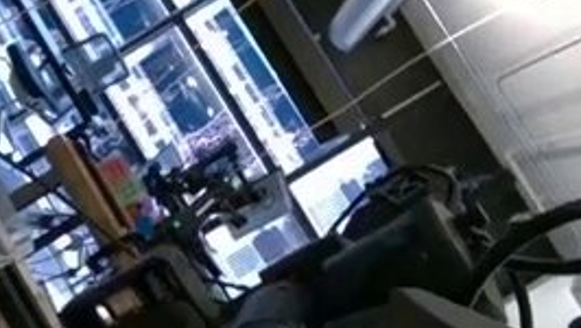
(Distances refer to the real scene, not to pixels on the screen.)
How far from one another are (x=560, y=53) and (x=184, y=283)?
421.2 centimetres

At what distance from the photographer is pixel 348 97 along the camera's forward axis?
5.059 meters

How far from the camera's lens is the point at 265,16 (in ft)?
16.242

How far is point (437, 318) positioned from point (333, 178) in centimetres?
489.5

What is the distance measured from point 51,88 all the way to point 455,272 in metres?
4.565

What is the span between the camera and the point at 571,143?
14.899ft

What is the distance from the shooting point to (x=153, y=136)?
15.356 ft

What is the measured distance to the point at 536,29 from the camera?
419.5cm

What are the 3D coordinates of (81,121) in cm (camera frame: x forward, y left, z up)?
(456.3, 138.5, 28.8)

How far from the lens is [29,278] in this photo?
785 millimetres

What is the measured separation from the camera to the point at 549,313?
5.189 m

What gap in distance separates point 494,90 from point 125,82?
2.389 meters

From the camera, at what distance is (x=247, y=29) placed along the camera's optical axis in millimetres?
4903

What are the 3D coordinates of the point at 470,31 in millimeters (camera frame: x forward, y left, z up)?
(4779, -1082, 819)

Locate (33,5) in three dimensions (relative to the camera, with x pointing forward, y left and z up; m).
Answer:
(4.541, 1.709, 1.068)

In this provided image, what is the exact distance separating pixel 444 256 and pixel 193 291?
0.119 metres

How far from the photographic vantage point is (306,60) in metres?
4.999

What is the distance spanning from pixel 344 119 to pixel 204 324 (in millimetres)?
4817
